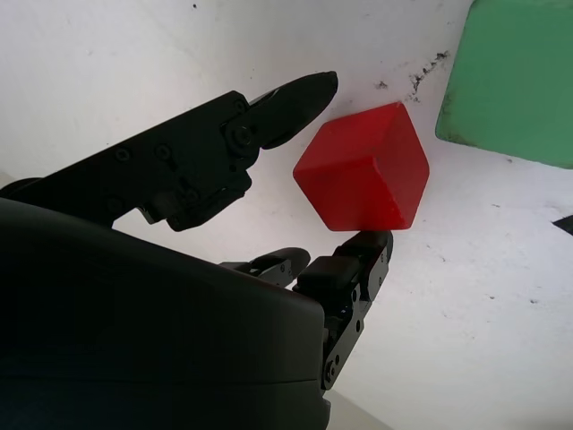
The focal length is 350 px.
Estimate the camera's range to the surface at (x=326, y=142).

0.189 m

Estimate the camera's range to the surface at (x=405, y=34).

0.157 m

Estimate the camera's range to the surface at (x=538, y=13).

0.090 m

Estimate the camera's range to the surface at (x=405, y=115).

0.181 m

